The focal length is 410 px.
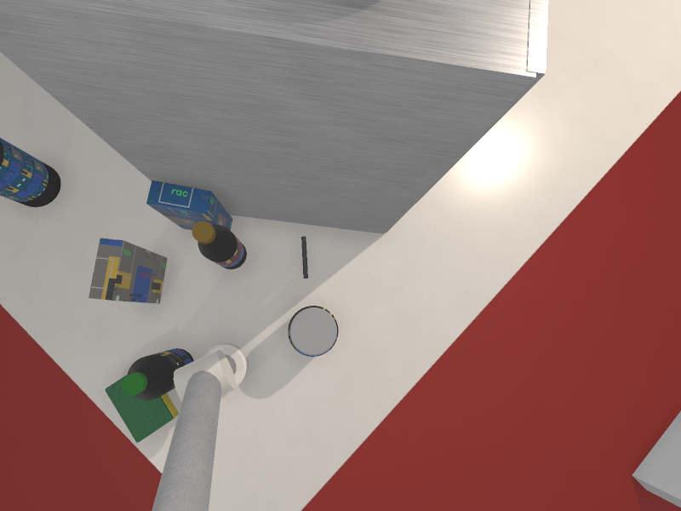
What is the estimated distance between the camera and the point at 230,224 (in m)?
0.815

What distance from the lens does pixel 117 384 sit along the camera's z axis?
73.4 centimetres

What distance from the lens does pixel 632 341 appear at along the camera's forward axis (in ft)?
5.592

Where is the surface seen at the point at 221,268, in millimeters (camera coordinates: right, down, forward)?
(-234, 26, 815)

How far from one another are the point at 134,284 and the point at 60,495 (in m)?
1.290

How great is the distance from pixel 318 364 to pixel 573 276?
1370mm

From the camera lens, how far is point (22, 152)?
0.717m

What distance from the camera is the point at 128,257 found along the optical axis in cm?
63.5

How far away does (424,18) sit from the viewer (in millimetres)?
286

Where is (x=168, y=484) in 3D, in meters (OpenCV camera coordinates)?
(-0.159, 0.211, 0.382)

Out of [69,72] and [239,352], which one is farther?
[239,352]

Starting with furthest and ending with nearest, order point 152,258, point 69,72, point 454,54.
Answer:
point 152,258 → point 69,72 → point 454,54

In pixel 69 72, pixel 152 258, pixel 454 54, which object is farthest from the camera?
pixel 152 258

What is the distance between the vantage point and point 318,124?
39.5cm

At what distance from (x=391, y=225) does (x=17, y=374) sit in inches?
60.35

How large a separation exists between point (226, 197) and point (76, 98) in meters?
0.312

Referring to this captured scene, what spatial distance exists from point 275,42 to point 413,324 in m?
0.648

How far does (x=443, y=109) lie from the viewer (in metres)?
0.342

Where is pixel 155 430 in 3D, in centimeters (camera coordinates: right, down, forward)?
(-32.6, 30.8, 72.9)

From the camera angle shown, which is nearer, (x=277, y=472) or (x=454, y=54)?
(x=454, y=54)

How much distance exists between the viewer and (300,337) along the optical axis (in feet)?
2.281

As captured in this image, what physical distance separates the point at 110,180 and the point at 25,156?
13.9 cm
